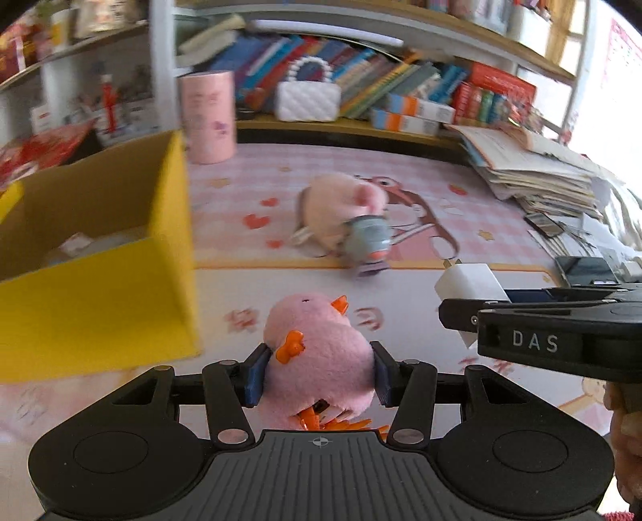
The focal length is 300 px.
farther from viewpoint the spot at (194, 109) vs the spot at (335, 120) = the spot at (335, 120)
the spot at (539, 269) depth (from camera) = 0.346 metres
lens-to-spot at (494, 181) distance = 0.449 metres
